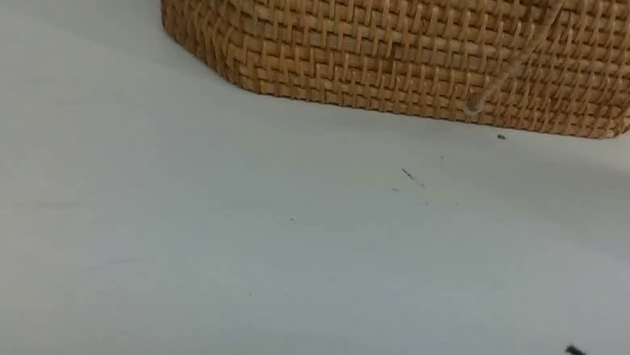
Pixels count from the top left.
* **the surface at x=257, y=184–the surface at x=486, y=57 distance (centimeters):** 11.8
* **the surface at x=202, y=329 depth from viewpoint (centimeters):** 23.8
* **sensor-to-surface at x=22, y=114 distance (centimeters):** 29.7
